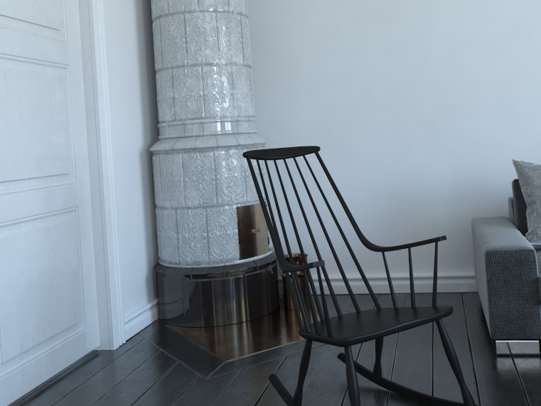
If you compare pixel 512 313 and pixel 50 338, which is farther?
pixel 50 338

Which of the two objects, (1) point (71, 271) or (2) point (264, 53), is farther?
(2) point (264, 53)

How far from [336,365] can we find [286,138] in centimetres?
171

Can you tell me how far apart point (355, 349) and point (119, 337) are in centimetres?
127

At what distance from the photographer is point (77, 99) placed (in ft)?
10.7

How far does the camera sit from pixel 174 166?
145 inches

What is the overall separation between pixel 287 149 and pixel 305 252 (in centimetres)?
157

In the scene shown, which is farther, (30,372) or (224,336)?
(224,336)

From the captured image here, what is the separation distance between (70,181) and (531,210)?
238 centimetres

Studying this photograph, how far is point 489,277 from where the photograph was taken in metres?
2.82

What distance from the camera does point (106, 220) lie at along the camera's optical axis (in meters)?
3.37

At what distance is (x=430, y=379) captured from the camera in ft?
8.81

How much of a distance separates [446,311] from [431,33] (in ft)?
7.21

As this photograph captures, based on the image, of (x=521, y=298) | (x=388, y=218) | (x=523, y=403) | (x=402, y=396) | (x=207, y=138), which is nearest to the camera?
(x=523, y=403)

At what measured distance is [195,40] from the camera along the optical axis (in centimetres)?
360

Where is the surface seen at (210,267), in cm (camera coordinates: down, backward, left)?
(36, -368, 34)

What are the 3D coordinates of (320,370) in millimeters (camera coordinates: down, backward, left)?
(742, -2894, -225)

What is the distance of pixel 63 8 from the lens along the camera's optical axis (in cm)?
315

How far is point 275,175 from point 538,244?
5.71 feet

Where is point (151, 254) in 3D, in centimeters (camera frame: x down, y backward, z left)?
(31, -394, 72)

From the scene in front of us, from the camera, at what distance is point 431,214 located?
399cm

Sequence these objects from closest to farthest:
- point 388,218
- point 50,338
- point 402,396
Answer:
point 402,396 < point 50,338 < point 388,218

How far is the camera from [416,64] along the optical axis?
3.89 meters
